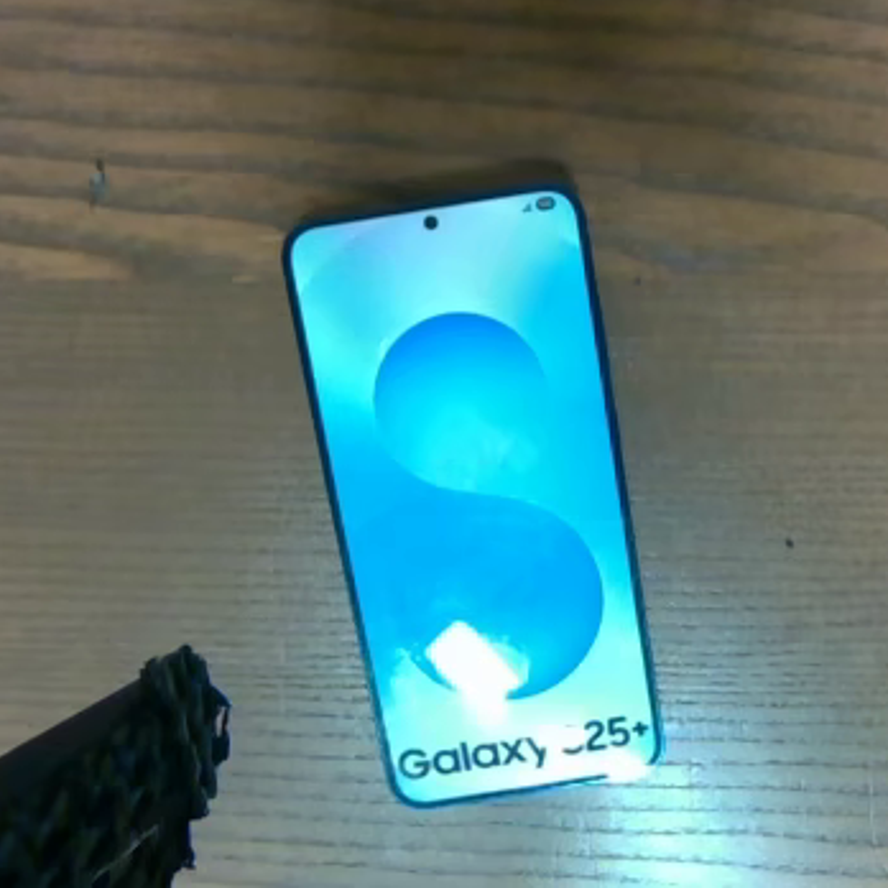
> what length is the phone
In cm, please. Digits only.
15.5
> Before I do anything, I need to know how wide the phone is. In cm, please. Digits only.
7.3
